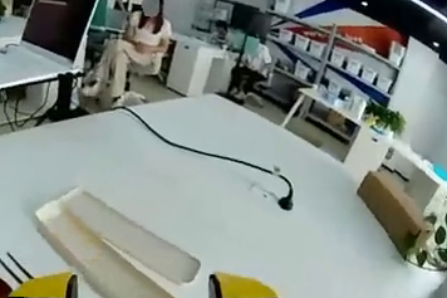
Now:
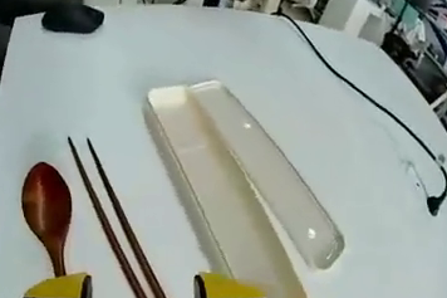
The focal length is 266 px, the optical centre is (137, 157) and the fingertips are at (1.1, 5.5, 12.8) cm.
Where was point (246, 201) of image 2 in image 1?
[122, 264]
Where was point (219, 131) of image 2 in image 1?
[87, 224]
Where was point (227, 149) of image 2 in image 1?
[96, 234]
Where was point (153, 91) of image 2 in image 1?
[37, 210]
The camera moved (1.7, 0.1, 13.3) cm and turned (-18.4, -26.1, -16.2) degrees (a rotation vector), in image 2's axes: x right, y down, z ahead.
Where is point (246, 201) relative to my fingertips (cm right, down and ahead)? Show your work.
In image 1: (122, 264)
Lens distortion: too large to triangulate
Depth ≈ 21.1 cm
Right of the camera ≈ 9.3 cm
Down from the camera ≈ 3.8 cm
Offset = (right, down, depth) - fingertips = (9.3, 3.8, 21.1) - (1.1, 5.5, 12.8) = (8.2, -1.7, 8.3) cm
Between the fingers? no
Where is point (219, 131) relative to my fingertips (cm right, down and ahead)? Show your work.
In image 1: (87, 224)
Lens distortion: too large to triangulate
Depth ≈ 24.7 cm
Right of the camera ≈ 7.8 cm
Down from the camera ≈ -2.5 cm
Offset = (right, down, depth) - fingertips = (7.8, -2.5, 24.7) - (1.1, 5.5, 12.8) = (6.7, -8.0, 11.9) cm
Between the fingers? no
